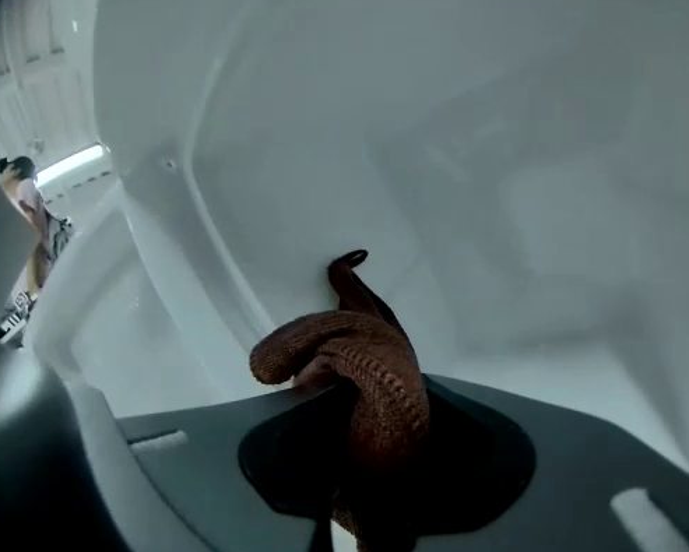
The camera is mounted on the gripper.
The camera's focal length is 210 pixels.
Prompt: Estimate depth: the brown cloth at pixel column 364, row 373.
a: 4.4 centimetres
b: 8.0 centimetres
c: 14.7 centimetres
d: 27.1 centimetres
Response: b

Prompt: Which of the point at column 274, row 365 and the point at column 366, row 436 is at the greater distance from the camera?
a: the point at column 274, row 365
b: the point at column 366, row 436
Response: a

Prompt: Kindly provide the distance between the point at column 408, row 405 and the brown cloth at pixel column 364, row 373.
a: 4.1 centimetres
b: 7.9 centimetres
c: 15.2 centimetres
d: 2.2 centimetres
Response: d

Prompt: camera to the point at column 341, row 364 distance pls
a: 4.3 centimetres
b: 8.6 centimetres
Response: b

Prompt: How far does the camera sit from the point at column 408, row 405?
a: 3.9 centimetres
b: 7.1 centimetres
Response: b

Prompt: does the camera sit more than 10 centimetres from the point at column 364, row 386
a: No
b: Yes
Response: a

